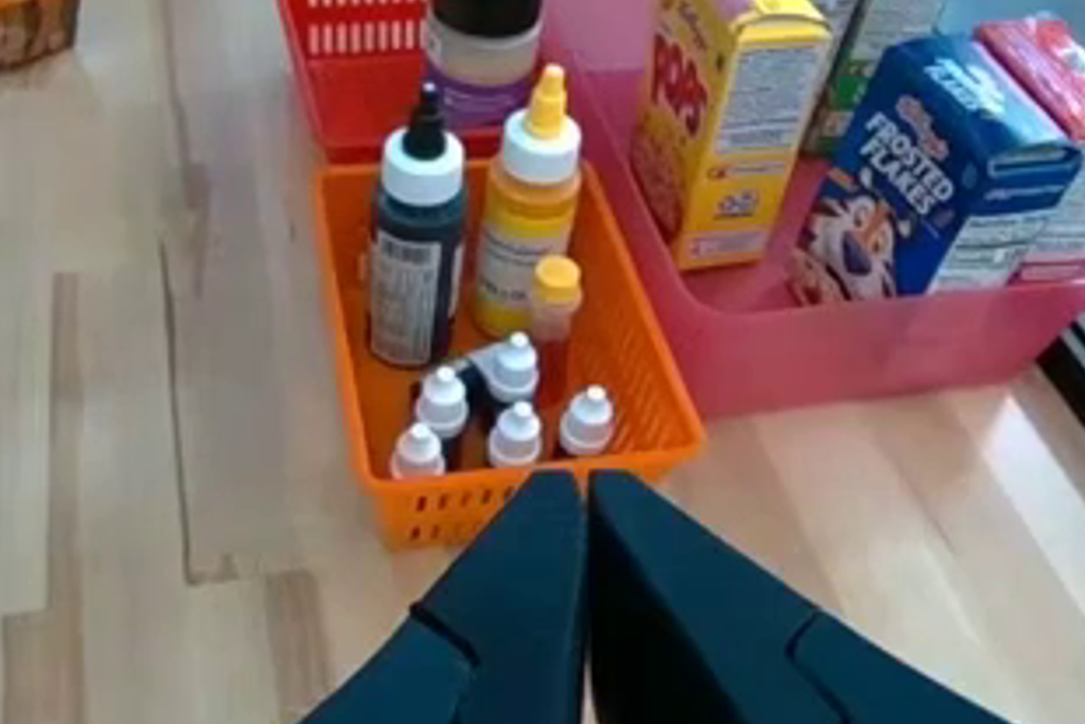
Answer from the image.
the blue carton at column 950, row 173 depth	39.4 centimetres
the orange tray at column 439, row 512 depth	37.2 centimetres
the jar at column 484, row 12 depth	43.9 centimetres
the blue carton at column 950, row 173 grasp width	8.1 centimetres
